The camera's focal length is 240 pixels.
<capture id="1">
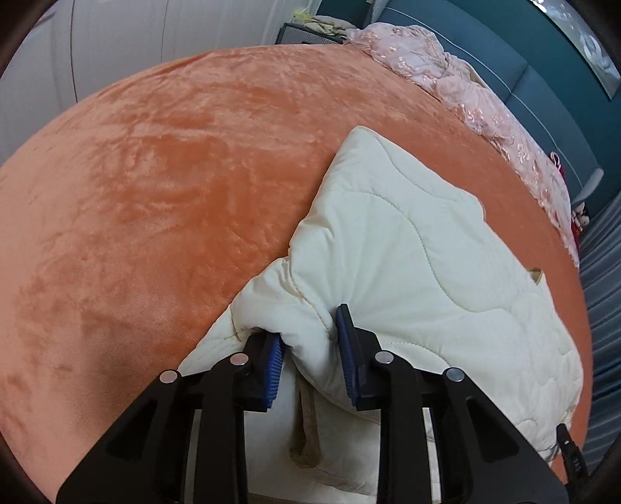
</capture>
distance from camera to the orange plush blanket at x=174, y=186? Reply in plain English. The photo places the orange plush blanket at x=174, y=186 at a depth of 14.9 cm.
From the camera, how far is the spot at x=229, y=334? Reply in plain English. The distance between the camera and the spot at x=229, y=334 comes out to 10.4 cm.
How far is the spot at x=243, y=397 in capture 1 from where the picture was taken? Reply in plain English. Measured from the camera, the spot at x=243, y=397 in capture 1 is 6.2 cm away.
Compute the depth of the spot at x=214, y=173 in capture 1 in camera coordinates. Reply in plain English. By my estimate, the spot at x=214, y=173 in capture 1 is 16.7 cm from the camera.
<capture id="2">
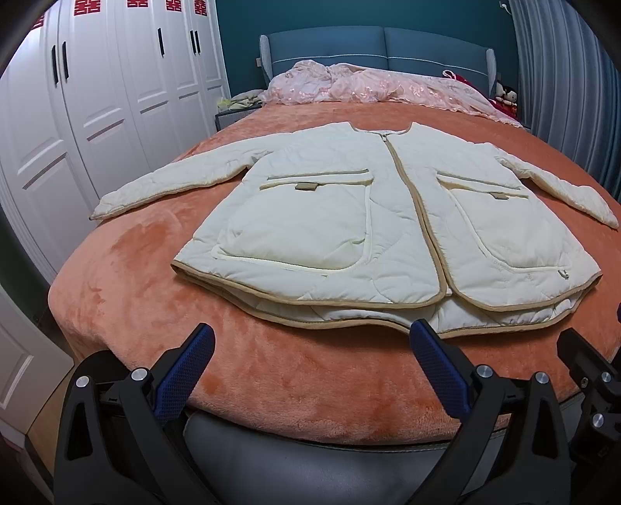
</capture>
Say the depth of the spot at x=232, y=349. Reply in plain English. The scene depth at the spot at x=232, y=349 is 16.2 cm.
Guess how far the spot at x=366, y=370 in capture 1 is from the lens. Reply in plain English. Along the camera's viewing axis, the spot at x=366, y=370 in capture 1 is 7.1 cm out.
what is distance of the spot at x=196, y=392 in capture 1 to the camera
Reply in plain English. Looking through the camera, the spot at x=196, y=392 in capture 1 is about 6.1 cm away.
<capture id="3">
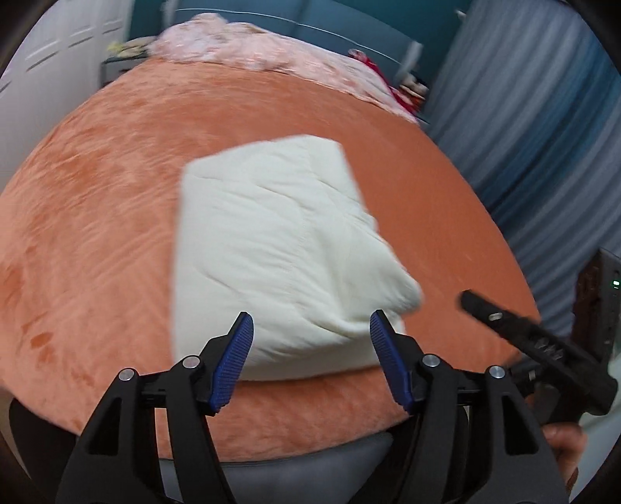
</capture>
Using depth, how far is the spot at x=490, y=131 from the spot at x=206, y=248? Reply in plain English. The direct distance between the spot at x=490, y=131 and the spot at x=206, y=248 works out to 189.5 cm.
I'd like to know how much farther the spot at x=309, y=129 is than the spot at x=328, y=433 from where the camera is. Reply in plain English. The spot at x=309, y=129 sits deeper in the scene than the spot at x=328, y=433, by 43.7 cm.
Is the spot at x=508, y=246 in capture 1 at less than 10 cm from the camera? No
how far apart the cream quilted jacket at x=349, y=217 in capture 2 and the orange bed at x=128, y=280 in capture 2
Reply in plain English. The distance separating the cream quilted jacket at x=349, y=217 in capture 2 and the orange bed at x=128, y=280 in capture 2 is roughly 26.1 cm.
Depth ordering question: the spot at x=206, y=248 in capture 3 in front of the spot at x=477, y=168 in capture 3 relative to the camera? Yes
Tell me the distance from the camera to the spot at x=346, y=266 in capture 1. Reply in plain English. The range from the camera to the spot at x=346, y=266 in capture 1 is 12.9 cm.
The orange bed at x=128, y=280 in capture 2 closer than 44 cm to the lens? Yes
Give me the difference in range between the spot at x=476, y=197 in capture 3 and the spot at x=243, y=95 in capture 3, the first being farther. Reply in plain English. The depth gap between the spot at x=243, y=95 in capture 3 and the farther spot at x=476, y=197 in capture 3 is 21.3 cm.
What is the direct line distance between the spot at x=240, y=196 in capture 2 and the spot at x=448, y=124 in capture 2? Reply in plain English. Going straight from the spot at x=240, y=196 in capture 2 to the spot at x=448, y=124 in capture 2 covers 87.3 cm.
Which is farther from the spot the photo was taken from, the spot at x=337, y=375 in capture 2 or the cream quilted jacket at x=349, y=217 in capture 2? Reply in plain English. Of the spot at x=337, y=375 in capture 2 and the cream quilted jacket at x=349, y=217 in capture 2, the one with the larger depth is the cream quilted jacket at x=349, y=217 in capture 2.
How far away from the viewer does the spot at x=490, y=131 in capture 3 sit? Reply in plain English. The spot at x=490, y=131 in capture 3 lies at roughly 117.9 cm from the camera.
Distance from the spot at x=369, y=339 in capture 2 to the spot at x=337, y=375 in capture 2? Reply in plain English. The distance from the spot at x=337, y=375 in capture 2 to the spot at x=369, y=339 in capture 2 is 3.5 cm.
